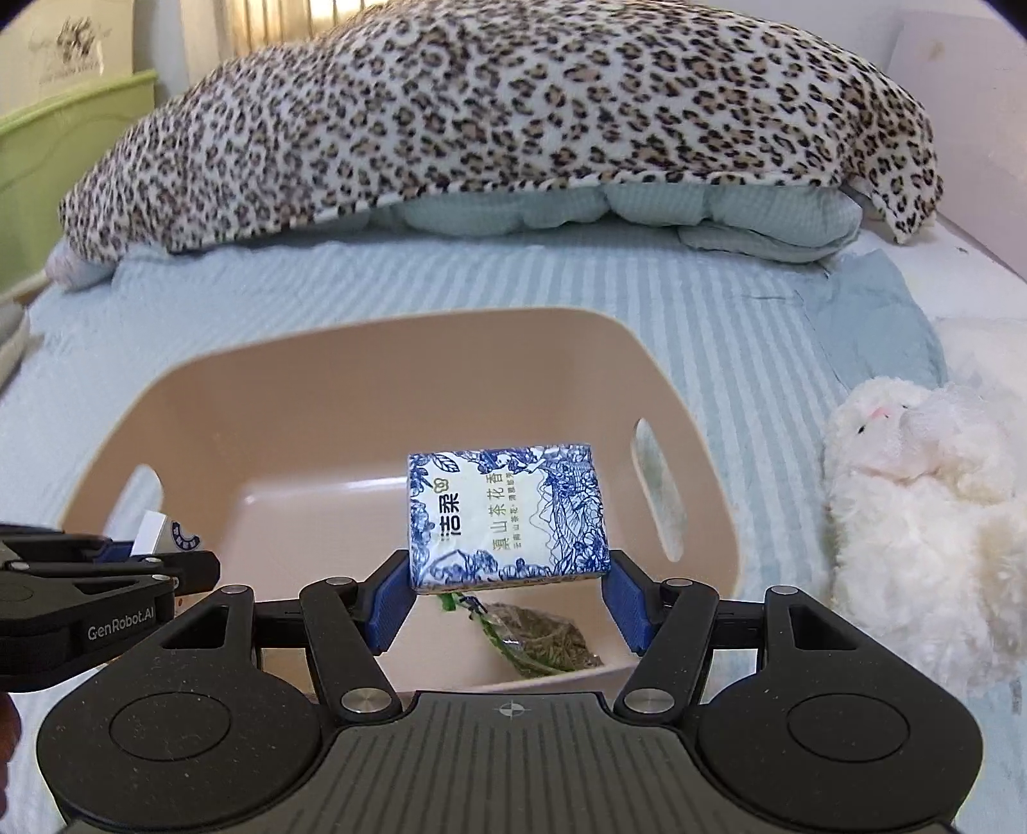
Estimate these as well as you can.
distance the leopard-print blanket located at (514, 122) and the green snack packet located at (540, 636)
54.4 cm
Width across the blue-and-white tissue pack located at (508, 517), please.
5.5 cm
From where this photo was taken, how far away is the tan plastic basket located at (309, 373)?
26.9 cm
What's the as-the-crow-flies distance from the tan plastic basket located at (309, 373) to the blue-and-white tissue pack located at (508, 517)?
19.5 cm
